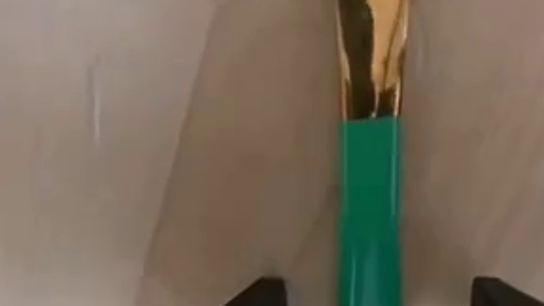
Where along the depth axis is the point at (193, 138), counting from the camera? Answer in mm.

It's roughly 81 millimeters from the lens.

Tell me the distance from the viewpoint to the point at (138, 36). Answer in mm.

I'd estimate 77 millimeters.

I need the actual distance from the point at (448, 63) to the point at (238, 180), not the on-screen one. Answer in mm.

Looks like 32 millimeters.

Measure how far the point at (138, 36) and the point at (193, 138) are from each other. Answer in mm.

Looks like 14 millimeters.

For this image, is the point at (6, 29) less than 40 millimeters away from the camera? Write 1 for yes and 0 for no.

0

